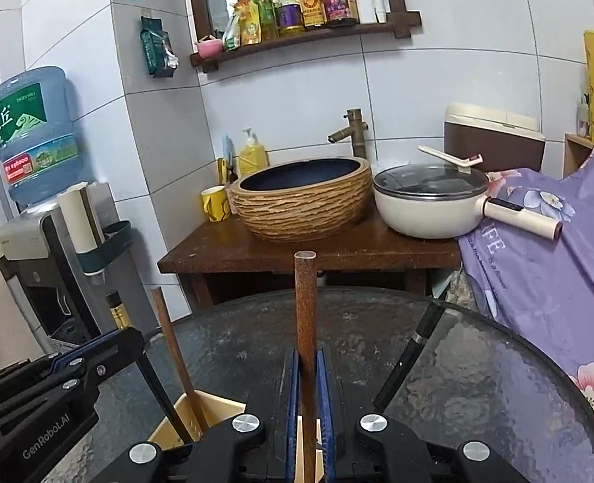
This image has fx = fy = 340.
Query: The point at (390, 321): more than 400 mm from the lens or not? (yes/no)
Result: yes
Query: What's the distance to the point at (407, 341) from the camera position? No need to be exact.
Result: 46 cm
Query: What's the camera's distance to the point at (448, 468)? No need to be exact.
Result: 6 cm
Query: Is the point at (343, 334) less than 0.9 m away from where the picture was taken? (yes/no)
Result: yes
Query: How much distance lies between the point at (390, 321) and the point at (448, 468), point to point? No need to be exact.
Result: 47 cm
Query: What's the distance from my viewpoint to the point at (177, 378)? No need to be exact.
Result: 46 cm
